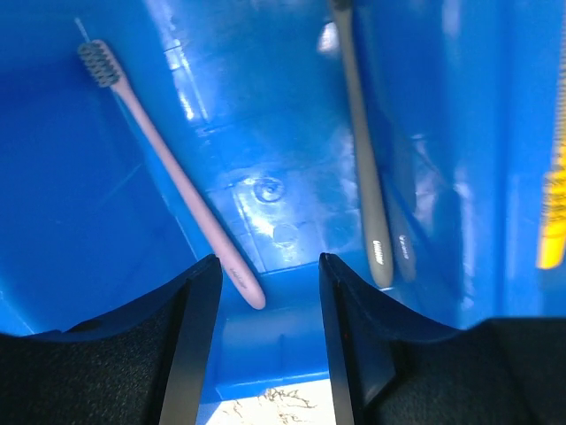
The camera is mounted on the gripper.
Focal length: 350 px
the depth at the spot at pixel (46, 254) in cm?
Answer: 12.2
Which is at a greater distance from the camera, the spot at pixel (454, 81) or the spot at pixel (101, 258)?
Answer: spot at pixel (101, 258)
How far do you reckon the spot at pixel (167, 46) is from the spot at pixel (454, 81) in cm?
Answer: 14.2
